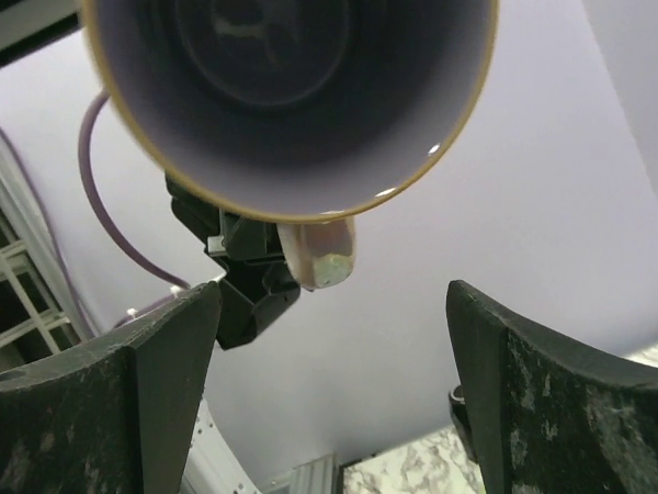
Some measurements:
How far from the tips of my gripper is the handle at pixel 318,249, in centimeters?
Around 1.8cm, I'd say.

